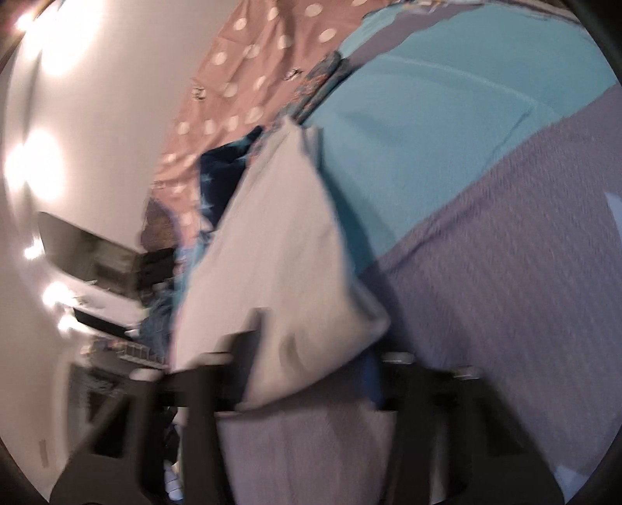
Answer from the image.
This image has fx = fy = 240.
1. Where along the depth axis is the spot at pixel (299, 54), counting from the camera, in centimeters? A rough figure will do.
The camera is separated from the spot at pixel (299, 54) by 64 centimeters.
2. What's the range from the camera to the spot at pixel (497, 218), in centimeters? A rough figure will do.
Seen from the camera, the spot at pixel (497, 218) lies at a depth of 8 centimeters.
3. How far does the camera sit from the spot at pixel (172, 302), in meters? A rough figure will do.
The spot at pixel (172, 302) lies at roughly 1.02 meters from the camera.
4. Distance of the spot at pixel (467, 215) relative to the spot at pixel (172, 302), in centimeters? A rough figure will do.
The real-world distance between the spot at pixel (172, 302) and the spot at pixel (467, 215) is approximately 122 centimeters.
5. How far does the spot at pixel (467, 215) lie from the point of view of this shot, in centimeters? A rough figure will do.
Seen from the camera, the spot at pixel (467, 215) lies at a depth of 9 centimeters.
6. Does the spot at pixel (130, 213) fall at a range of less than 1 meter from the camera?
no
